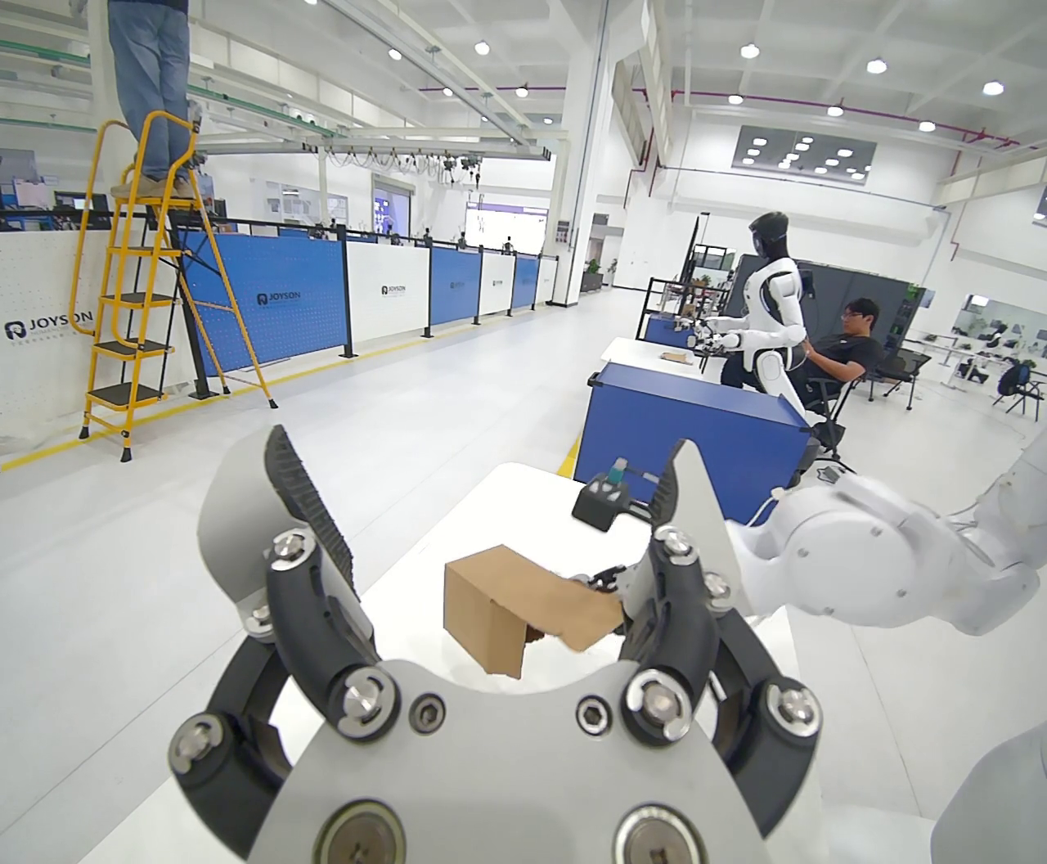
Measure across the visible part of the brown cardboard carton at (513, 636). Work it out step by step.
Actual span ~ 10.8 cm
Opposite edges: (497, 673), (544, 569)
Span in the image = sqrt((544 - 497)**2 + (673 - 569)**2) = 114 px
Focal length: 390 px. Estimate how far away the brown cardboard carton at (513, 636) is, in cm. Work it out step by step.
Depth = focal length * actual span / span in the image = 390 * 10.8 / 114 = 36.9 cm
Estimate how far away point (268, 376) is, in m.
3.145
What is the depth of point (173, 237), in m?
2.104
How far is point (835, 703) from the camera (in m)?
1.162
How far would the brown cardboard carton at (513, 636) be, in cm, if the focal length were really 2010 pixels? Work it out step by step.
Depth = focal length * actual span / span in the image = 2010 * 10.8 / 114 = 190.4 cm
